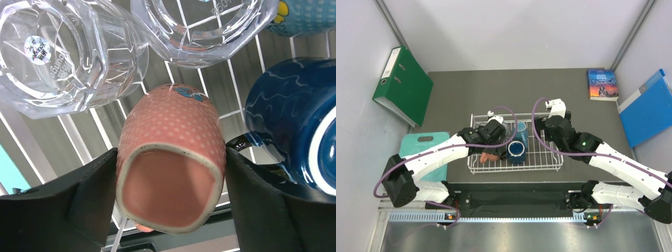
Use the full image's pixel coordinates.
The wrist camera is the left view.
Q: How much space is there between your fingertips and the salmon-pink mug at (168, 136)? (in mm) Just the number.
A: 50
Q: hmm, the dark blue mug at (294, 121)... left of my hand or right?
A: right
